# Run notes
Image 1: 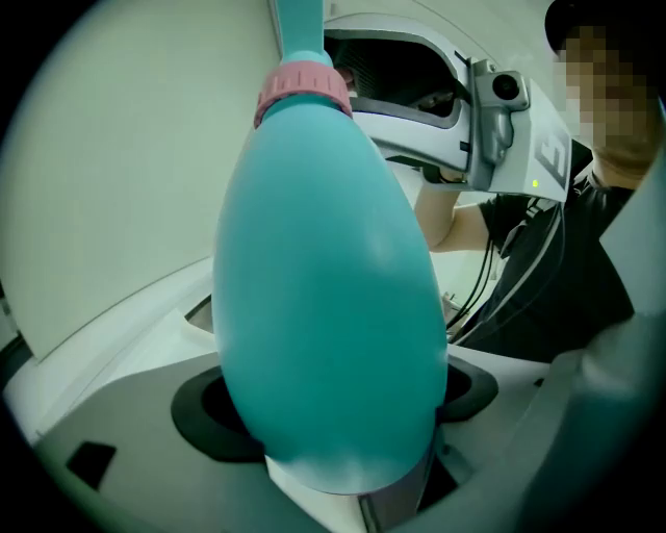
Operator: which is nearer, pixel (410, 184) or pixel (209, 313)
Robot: That's pixel (209, 313).
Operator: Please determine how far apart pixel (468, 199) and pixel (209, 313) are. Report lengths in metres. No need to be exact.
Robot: 4.5 m
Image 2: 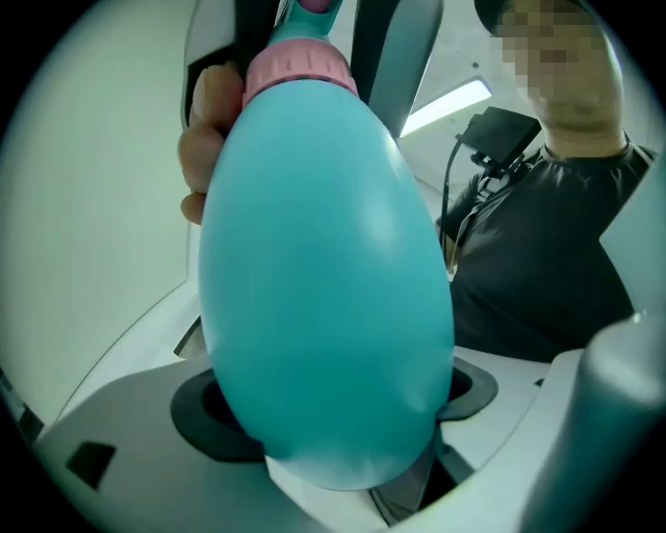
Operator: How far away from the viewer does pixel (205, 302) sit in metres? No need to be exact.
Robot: About 0.1 m from the camera.
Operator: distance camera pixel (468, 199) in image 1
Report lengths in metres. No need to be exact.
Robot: Roughly 2.5 m from the viewpoint.
